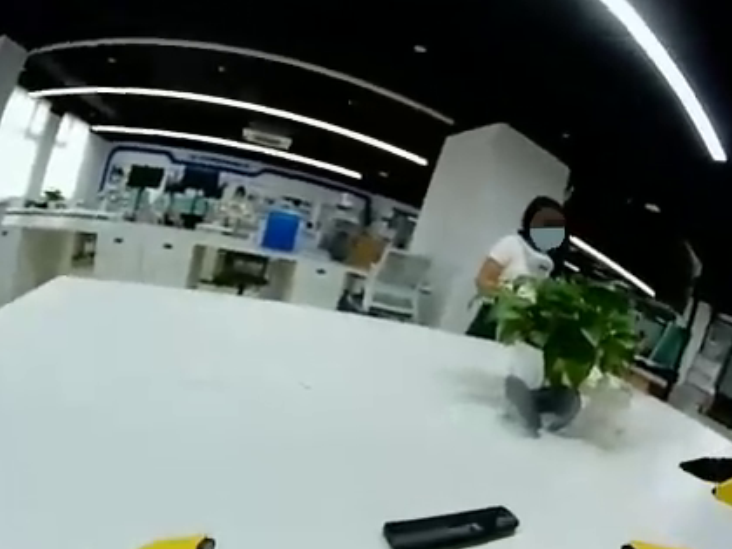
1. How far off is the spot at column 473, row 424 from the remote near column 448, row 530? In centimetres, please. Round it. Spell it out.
thirty-one centimetres
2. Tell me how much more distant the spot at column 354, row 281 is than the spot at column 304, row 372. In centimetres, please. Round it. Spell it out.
two hundred eighteen centimetres
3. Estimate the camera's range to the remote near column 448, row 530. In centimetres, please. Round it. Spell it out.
twenty-seven centimetres
